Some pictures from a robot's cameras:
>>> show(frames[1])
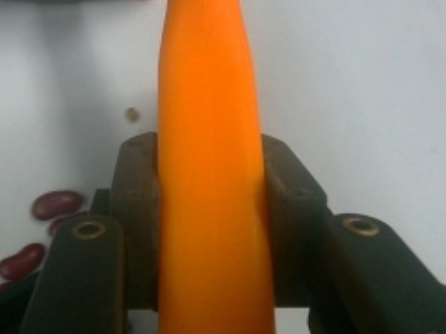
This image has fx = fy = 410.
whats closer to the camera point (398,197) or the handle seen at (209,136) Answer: The handle seen at (209,136).
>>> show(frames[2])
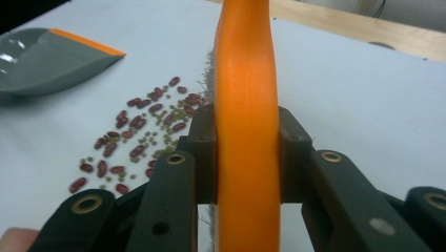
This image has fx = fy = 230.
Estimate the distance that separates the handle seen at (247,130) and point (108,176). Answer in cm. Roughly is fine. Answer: 20 cm.
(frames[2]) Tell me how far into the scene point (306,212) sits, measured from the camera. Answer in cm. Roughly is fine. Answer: 8 cm.
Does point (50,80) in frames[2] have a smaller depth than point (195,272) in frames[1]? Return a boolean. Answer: False
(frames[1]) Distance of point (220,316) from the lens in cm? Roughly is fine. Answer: 7 cm.
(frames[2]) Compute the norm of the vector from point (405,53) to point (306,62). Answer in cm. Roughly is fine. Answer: 12 cm.
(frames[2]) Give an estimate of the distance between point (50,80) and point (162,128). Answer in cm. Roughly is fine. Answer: 16 cm.
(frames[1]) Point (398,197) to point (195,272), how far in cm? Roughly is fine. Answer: 15 cm.
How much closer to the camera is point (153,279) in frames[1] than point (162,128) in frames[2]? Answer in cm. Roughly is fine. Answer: 18 cm.
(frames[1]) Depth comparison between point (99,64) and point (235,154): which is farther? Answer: Point (99,64).
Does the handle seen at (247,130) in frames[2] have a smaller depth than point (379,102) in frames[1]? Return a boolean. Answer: True
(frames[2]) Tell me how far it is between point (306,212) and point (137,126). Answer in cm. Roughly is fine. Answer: 22 cm.
